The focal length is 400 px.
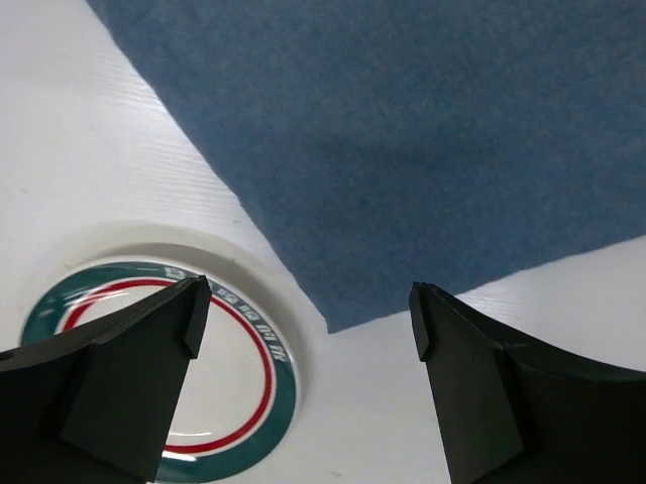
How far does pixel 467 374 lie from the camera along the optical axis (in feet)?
0.32

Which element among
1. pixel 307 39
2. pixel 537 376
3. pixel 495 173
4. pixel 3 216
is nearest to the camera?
pixel 537 376

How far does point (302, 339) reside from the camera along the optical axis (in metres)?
0.29

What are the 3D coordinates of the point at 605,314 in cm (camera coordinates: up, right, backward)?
(-4.6, 18.9, -26.3)

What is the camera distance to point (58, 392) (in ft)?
0.23

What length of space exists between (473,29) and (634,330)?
0.734 ft

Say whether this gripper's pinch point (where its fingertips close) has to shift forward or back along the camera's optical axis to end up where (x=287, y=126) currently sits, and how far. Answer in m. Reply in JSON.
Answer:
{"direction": "forward", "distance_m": 0.077}

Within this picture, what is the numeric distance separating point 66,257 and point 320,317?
0.18m

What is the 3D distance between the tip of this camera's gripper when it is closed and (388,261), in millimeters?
115

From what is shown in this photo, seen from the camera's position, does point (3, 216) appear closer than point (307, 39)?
No

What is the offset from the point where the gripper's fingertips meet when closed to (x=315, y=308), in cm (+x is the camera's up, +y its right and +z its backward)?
(-2.7, 0.1, -12.6)

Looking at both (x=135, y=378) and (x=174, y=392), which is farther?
(x=174, y=392)

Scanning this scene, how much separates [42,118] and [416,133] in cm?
22.2

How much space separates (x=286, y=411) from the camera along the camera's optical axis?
286 millimetres

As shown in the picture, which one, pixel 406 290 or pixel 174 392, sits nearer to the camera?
pixel 174 392

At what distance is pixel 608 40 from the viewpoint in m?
0.20

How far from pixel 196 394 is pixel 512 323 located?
0.790ft

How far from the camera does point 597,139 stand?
0.727ft

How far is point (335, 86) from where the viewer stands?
0.720ft

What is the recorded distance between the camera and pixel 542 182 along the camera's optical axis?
232 mm

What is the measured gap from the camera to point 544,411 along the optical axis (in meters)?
0.06

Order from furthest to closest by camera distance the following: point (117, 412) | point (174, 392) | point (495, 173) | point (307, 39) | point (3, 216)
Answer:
point (3, 216), point (495, 173), point (307, 39), point (174, 392), point (117, 412)

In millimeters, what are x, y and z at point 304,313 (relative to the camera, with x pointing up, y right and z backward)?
(-47, -13, -278)

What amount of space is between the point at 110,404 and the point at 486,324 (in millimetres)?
92

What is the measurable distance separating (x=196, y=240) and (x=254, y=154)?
72mm

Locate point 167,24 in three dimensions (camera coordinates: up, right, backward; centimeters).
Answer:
(11.8, -8.3, -20.8)

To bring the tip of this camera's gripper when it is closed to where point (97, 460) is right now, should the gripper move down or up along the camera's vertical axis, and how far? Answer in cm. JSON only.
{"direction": "down", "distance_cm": 3.0}
